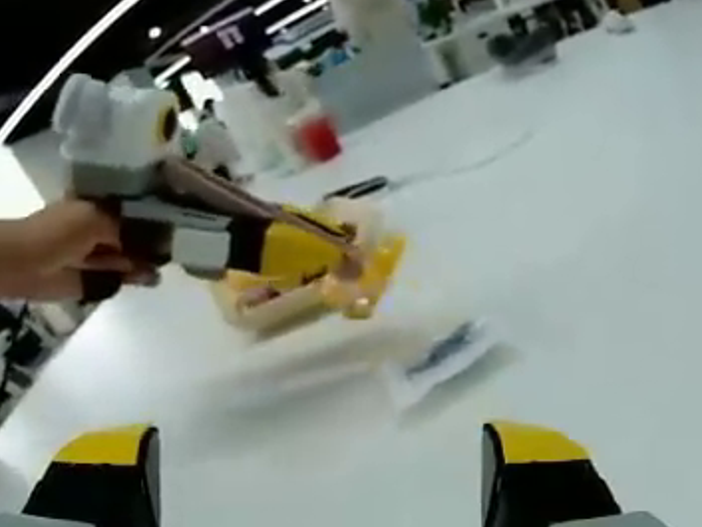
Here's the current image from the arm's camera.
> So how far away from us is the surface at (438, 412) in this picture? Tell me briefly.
It's roughly 9.0 inches from the lens.
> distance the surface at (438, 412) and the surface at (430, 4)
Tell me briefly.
My estimate is 126.4 inches.
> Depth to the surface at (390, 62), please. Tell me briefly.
About 56.8 inches from the camera.
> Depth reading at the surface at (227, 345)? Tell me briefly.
About 16.4 inches from the camera.
